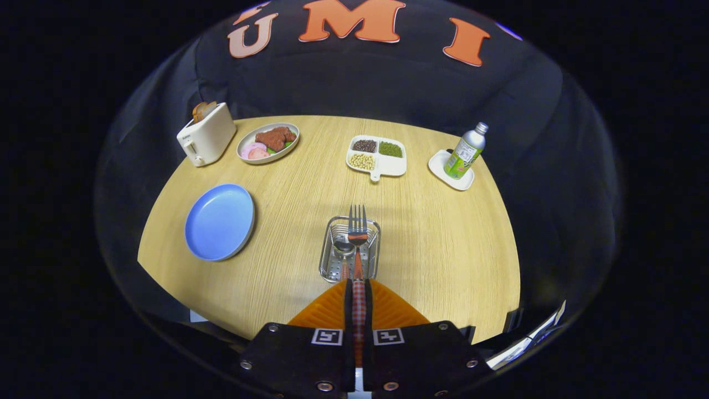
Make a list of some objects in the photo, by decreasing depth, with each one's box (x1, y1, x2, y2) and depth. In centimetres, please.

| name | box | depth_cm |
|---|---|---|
| brown meat | [255, 128, 285, 152] | 44.1 |
| plate of food | [237, 122, 300, 165] | 43.9 |
| plate of food | [346, 135, 407, 182] | 43.4 |
| white divided tray | [346, 135, 407, 182] | 42.0 |
| green bottle | [444, 122, 488, 180] | 32.1 |
| blue plate | [185, 184, 255, 261] | 31.4 |

